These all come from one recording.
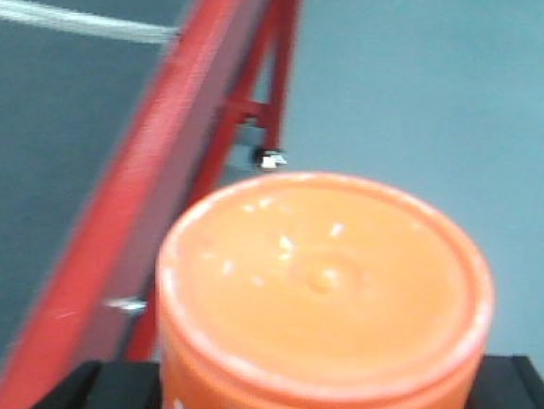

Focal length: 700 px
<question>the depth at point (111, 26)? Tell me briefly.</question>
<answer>The photo places point (111, 26) at a depth of 0.67 m.</answer>
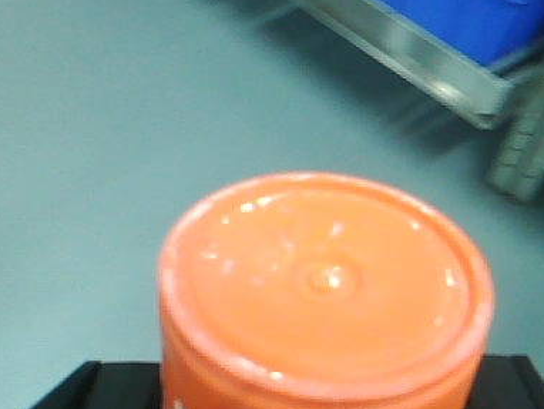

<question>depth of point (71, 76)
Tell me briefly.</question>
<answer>The camera is separated from point (71, 76) by 1.70 m.</answer>
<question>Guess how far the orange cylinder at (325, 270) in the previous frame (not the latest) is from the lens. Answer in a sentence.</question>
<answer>The range from the camera to the orange cylinder at (325, 270) in the previous frame (not the latest) is 0.10 m.</answer>
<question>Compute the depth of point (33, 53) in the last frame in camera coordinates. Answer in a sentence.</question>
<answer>In camera coordinates, point (33, 53) in the last frame has a depth of 1.73 m.</answer>
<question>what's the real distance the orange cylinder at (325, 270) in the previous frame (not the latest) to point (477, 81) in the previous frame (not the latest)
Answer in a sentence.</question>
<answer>The distance from the orange cylinder at (325, 270) in the previous frame (not the latest) to point (477, 81) in the previous frame (not the latest) is 1.94 m.</answer>
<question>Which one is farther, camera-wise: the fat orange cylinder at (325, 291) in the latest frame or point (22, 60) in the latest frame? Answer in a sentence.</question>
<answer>From the camera's viewpoint, the farther of the fat orange cylinder at (325, 291) in the latest frame and point (22, 60) in the latest frame is point (22, 60) in the latest frame.</answer>
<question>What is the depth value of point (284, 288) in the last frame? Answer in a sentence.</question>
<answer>In camera coordinates, point (284, 288) in the last frame has a depth of 0.10 m.</answer>
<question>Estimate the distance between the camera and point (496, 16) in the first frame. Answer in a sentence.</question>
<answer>Point (496, 16) in the first frame sits 2.13 m from the camera.</answer>
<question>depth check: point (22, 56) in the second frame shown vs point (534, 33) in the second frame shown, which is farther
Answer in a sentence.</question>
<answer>When point (22, 56) in the second frame shown and point (534, 33) in the second frame shown are compared by camera distance, the farther is point (22, 56) in the second frame shown.</answer>
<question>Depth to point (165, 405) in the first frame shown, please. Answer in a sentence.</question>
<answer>The distance between the lens and point (165, 405) in the first frame shown is 0.10 m.</answer>
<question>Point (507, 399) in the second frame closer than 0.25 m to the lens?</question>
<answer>Yes</answer>
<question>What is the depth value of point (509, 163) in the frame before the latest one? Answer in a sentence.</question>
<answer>The camera's distance to point (509, 163) in the frame before the latest one comes out to 1.74 m.</answer>
